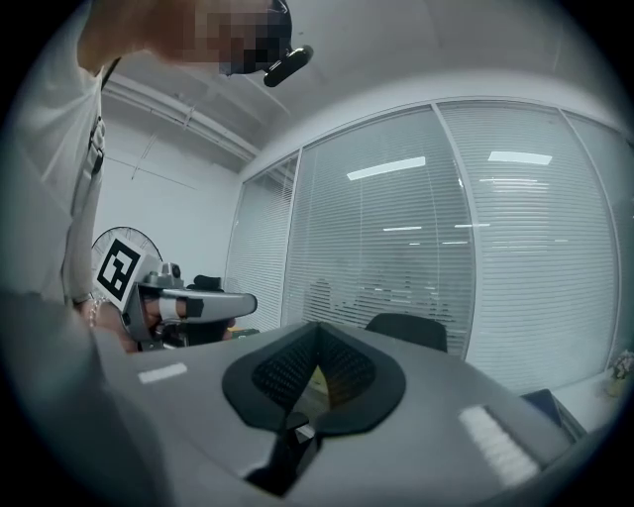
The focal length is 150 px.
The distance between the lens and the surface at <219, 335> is 0.14 meters.
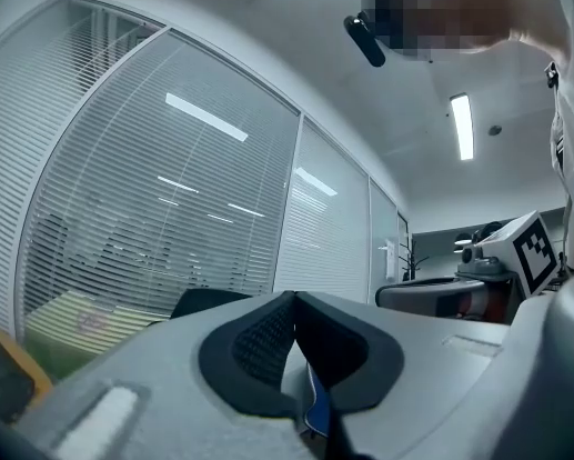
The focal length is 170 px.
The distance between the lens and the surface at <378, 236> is 1.72 meters.
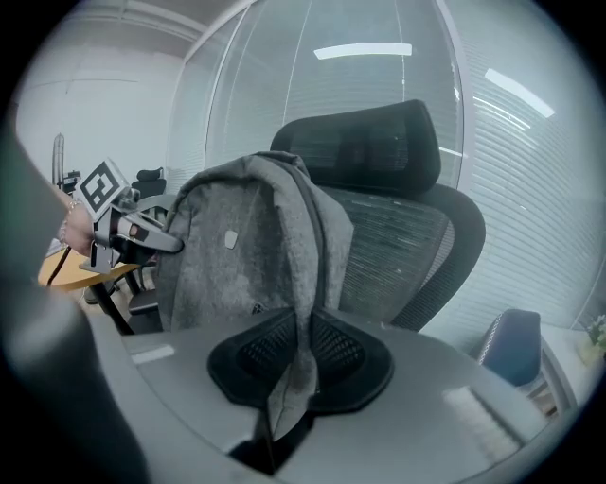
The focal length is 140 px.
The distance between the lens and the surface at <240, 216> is 0.16 meters.
